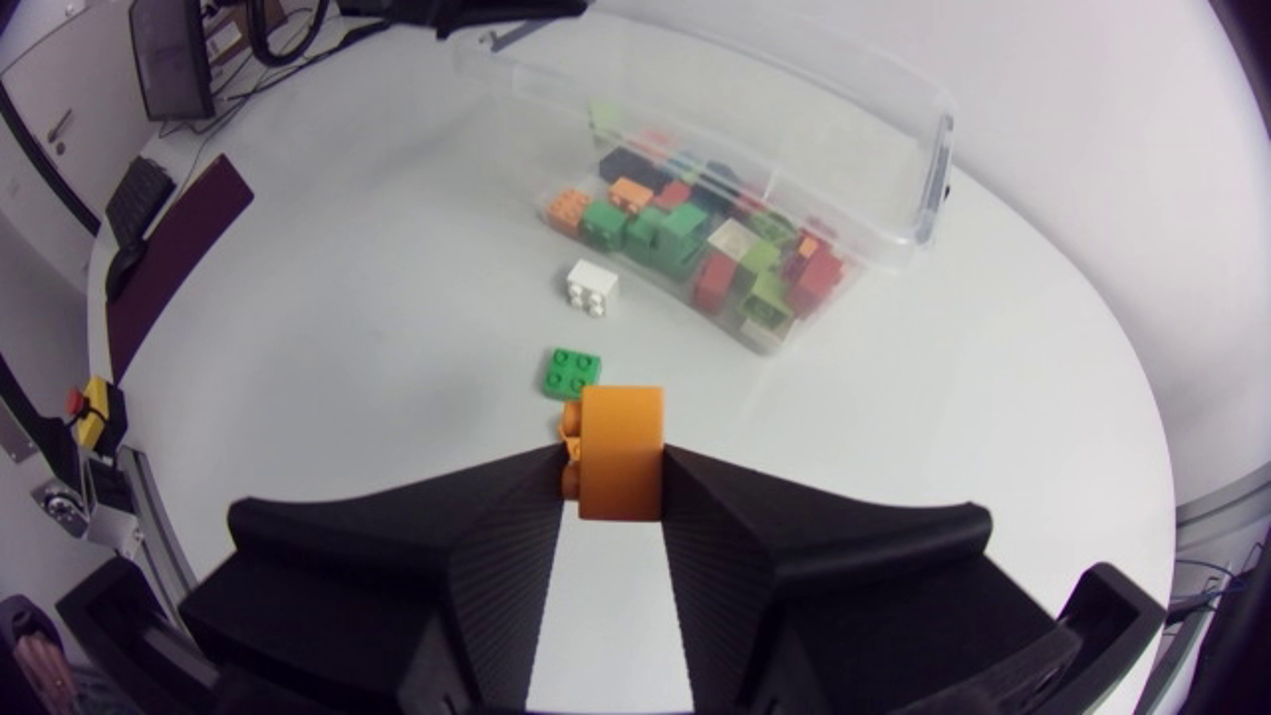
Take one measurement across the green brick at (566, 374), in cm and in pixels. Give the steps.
Actual size: about 3.3 cm
Edge pixels: (548, 370), (596, 382)
Size in the image = sqrt((596 - 548)^2 + (382 - 370)^2) = 49 px
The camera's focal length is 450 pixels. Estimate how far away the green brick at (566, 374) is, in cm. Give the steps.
Depth = focal length * actual size / size in the image = 450 * 3.3 / 49 = 30.3 cm
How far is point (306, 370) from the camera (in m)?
0.321
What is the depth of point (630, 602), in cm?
24.6
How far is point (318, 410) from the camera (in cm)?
30.5
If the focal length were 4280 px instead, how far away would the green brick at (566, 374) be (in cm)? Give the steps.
Depth = focal length * actual size / size in the image = 4280 * 3.3 / 49 = 288.2 cm
